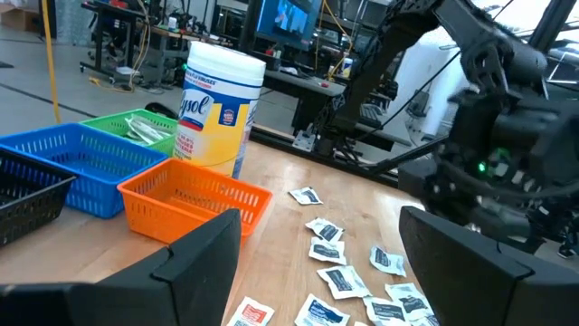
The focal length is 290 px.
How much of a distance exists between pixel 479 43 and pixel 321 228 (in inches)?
12.56

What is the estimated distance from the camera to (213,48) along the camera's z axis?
37.5 cm

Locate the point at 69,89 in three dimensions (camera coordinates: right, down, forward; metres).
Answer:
(-2.359, -0.812, 3.067)

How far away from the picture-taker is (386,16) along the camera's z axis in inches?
21.00

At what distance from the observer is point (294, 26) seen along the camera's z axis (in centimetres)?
135.5

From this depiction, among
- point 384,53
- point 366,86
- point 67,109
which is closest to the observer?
point 384,53

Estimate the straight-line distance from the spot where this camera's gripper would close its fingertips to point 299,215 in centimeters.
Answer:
37.4

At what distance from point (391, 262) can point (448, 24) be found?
1.144ft

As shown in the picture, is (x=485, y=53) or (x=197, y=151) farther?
(x=197, y=151)

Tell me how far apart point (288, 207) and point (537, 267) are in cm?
43.7

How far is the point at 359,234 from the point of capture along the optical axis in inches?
18.83

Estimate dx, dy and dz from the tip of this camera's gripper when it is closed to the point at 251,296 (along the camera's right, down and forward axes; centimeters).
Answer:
(-5.1, 11.3, 18.5)

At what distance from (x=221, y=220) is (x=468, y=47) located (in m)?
0.395

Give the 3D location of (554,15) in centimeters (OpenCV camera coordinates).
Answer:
(53.8, -30.8, 59.7)

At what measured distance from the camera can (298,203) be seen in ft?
1.691

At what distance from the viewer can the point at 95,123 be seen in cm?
45.3

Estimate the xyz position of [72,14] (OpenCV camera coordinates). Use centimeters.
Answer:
(-296.3, -205.2, 391.6)

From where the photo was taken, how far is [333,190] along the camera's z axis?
0.613 m

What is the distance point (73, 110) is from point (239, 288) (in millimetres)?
3090

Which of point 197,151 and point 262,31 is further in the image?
point 262,31

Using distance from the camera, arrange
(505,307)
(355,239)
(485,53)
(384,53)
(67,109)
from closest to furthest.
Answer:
(505,307)
(485,53)
(355,239)
(384,53)
(67,109)

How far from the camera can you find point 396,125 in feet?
4.132

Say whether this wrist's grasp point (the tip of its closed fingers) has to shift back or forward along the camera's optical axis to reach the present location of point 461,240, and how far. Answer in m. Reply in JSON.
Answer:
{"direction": "back", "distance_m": 0.035}

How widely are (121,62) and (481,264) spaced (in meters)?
4.733

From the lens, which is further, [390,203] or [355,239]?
[390,203]

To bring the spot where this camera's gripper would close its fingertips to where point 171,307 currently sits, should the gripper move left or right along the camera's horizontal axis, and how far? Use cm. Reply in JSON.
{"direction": "left", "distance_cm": 3.4}

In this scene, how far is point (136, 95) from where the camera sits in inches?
139.72
